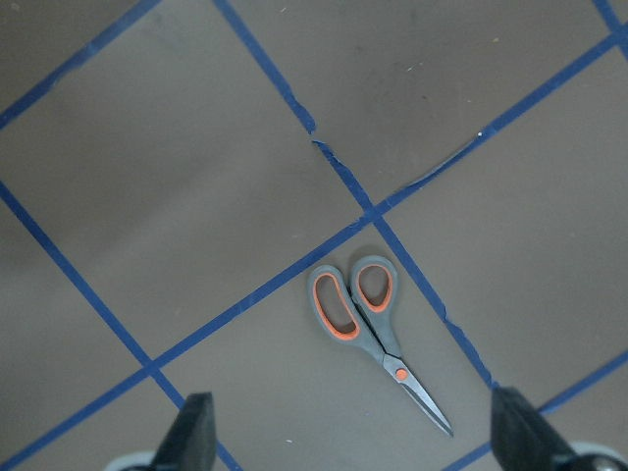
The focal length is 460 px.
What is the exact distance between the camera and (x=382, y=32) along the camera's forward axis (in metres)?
0.355

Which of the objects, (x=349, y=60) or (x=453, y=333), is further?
(x=453, y=333)

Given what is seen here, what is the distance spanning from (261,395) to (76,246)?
0.207m

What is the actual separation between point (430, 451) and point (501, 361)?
0.352ft

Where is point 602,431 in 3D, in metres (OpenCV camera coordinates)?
(0.264, 0.178, 0.416)

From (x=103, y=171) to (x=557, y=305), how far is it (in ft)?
1.318

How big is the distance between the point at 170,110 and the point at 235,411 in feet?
0.881

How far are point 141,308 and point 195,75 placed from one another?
0.663 feet

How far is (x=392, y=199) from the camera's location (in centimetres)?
37.9

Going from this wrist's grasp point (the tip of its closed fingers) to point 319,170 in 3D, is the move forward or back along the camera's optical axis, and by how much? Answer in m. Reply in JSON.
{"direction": "forward", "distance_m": 0.214}

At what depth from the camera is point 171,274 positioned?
0.391 meters

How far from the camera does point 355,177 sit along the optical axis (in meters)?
0.375

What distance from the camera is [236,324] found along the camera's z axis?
39.9 cm

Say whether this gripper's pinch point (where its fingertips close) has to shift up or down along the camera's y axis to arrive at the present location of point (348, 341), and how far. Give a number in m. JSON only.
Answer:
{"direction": "down", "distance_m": 0.034}

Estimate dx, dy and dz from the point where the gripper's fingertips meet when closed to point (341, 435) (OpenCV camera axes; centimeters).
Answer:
(1.2, 12.4, 25.8)

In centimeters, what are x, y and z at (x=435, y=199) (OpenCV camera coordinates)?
(10.0, -3.1, 37.9)

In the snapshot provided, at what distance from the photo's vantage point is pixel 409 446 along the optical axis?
42.0cm

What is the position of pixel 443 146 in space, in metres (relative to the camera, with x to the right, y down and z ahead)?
(0.104, -0.074, 0.371)

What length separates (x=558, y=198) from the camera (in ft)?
1.241

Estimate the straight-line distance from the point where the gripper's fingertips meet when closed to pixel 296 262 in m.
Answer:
0.233

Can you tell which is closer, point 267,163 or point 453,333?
point 267,163

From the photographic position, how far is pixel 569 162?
0.373 m

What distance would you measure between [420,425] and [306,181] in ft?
0.802

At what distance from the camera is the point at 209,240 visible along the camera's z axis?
385mm
